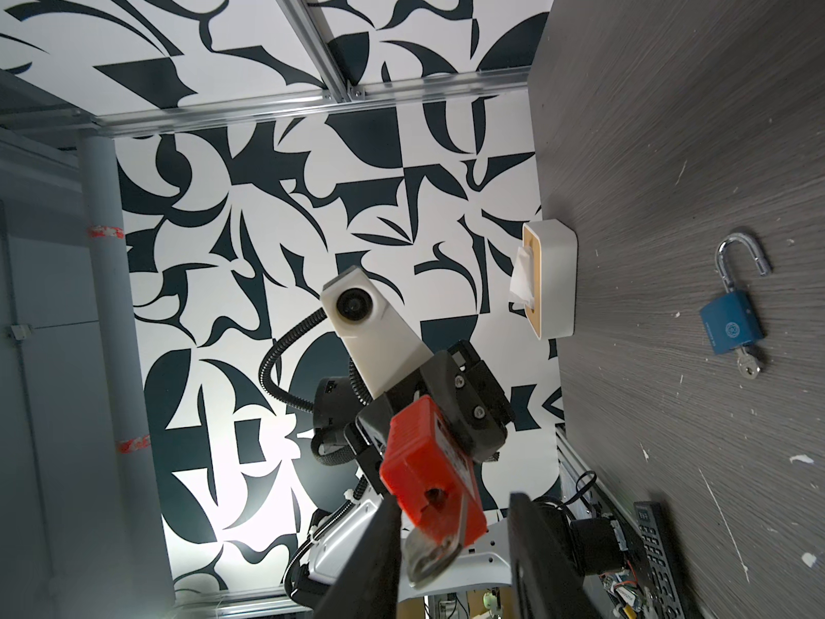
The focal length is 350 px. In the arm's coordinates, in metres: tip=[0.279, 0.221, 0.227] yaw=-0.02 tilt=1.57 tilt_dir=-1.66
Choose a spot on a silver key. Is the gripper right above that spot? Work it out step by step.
Silver key: at (430, 557)
Going straight down, the gripper lands: right of the image
Offset right in the image ≈ 0.020 m (as if seen from straight overhead; perspective puts the point's pixel left of the landing spot)
Offset up in the image ≈ -0.003 m
Image right, in the arm's axes = (cos(yaw), sin(yaw)) = (cos(-0.02), sin(-0.02)) = (1.000, -0.020)
Image up, in the arm's axes = (-sin(yaw), cos(yaw)) = (0.020, 1.000)
Move = offset right × image right + offset up × image up = 0.020 × (1.000, -0.020) + (-0.003) × (0.020, 1.000) = (0.020, -0.003) m
Target = tip + move = (0.279, 0.221) + (0.020, -0.003) = (0.299, 0.218) m
Length of the move = √(0.020² + (-0.003)²) = 0.02022 m
Lined up (within 0.02 m)? 0.02022 ≥ 0.02, so no
